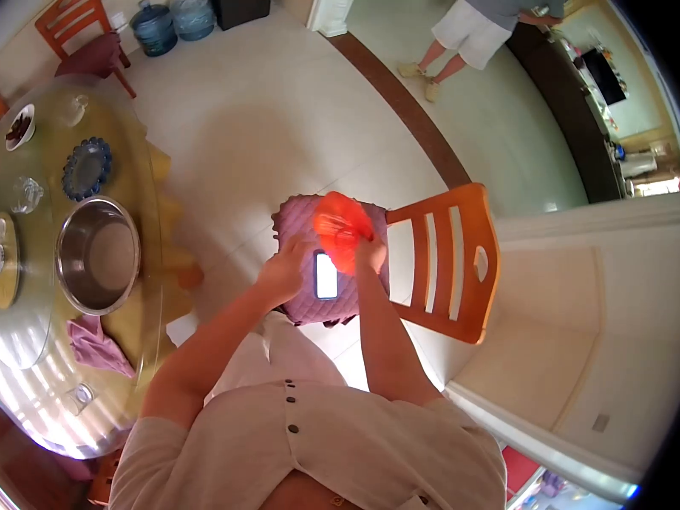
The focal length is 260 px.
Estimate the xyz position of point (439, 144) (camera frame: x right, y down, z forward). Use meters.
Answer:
(0.682, -0.733, 1.557)

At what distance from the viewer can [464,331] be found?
63.8cm

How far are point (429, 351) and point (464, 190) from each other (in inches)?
44.14

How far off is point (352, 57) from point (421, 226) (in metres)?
1.36

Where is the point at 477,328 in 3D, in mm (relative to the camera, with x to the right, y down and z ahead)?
(367, 190, 604)

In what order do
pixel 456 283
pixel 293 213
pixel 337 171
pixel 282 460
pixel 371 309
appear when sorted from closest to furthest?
pixel 282 460 → pixel 371 309 → pixel 456 283 → pixel 293 213 → pixel 337 171

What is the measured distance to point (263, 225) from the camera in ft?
4.06

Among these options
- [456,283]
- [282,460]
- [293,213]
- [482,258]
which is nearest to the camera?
[282,460]

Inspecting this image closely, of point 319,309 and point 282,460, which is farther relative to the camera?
point 319,309

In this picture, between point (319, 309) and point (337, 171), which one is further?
point (337, 171)

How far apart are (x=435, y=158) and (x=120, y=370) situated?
1886mm

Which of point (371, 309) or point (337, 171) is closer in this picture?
point (371, 309)

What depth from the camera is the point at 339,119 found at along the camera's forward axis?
1.26 m

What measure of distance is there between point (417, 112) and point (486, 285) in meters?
1.39

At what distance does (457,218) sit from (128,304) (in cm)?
90.0

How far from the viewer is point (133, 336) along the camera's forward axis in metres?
0.46

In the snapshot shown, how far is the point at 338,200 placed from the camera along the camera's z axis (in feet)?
2.21

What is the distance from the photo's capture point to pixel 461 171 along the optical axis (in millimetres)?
1611

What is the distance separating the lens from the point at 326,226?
649 millimetres

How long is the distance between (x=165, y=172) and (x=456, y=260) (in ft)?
3.12

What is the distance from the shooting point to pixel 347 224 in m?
0.64

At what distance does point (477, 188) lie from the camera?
1.997 feet

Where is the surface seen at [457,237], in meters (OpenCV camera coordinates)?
(0.342, -0.050, 0.703)
